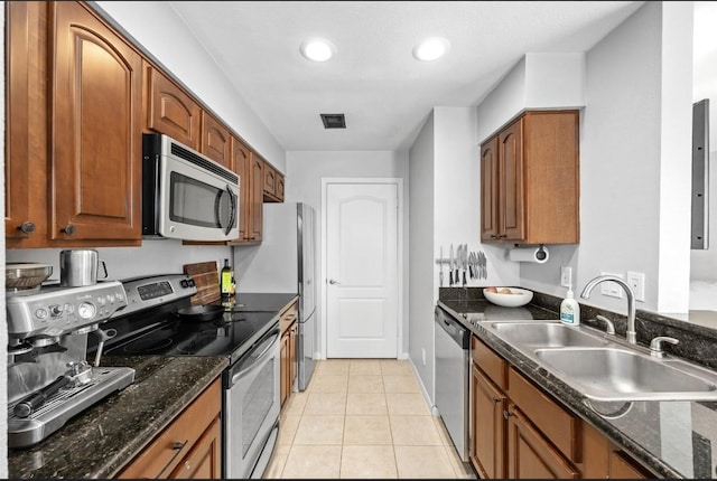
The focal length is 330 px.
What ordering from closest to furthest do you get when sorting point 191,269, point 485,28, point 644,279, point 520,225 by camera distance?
1. point 485,28
2. point 644,279
3. point 520,225
4. point 191,269

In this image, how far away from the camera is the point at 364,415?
2256 mm

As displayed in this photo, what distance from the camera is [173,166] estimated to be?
112 cm

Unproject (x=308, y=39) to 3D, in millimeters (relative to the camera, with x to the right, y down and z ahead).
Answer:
(-68, -275, 456)

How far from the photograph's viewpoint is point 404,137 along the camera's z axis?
290 centimetres

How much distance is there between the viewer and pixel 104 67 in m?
0.78

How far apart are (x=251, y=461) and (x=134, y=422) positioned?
837 mm

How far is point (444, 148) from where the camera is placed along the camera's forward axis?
2.37 meters

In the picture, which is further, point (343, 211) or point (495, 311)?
point (343, 211)

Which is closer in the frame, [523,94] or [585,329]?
[523,94]

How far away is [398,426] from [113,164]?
6.91ft

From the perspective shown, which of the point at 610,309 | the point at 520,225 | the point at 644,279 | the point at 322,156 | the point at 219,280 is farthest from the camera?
the point at 322,156

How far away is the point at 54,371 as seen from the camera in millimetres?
850

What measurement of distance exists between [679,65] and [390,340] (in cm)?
330

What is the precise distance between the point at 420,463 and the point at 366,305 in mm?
3102

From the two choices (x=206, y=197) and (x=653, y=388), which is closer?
(x=653, y=388)

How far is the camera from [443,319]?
7.20 ft

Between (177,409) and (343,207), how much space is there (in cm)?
279

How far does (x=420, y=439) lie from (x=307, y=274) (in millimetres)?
1913

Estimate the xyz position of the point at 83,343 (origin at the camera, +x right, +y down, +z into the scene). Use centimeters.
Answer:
(-77, 29, 93)

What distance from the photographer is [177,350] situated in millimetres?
1314

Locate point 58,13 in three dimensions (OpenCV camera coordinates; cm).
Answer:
(-50, -38, 56)

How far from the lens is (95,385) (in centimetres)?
85
